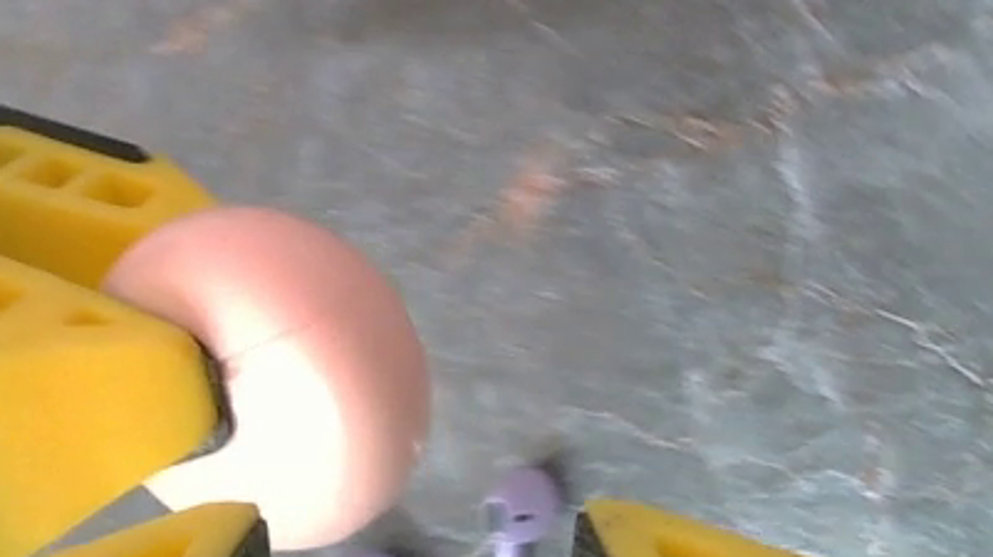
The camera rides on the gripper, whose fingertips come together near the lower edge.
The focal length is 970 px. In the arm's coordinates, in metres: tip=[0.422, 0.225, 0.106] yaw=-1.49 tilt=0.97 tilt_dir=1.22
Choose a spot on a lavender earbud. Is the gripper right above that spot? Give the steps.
Lavender earbud: pixel (523, 503)
Where the gripper would land: (883, 377)
Error right in the image ≈ -0.067 m
Error up in the image ≈ -0.041 m
Image right, in the arm's axes = (cos(yaw), sin(yaw)) = (cos(-1.49), sin(-1.49)) = (0.081, -0.997)
Image up, in the arm's axes = (-sin(yaw), cos(yaw)) = (0.997, 0.081)
Move = error right * image right + error up * image up = -0.067 * (0.081, -0.997) + (-0.041) * (0.997, 0.081) = (-0.046, 0.063) m
New position = tip + move = (0.422, 0.225) + (-0.046, 0.063) = (0.376, 0.288) m
Distance to move = sqrt((-0.046)^2 + 0.063^2) = 0.078 m
Lined up (within 0.02 m)? 0.078 >= 0.02, so no
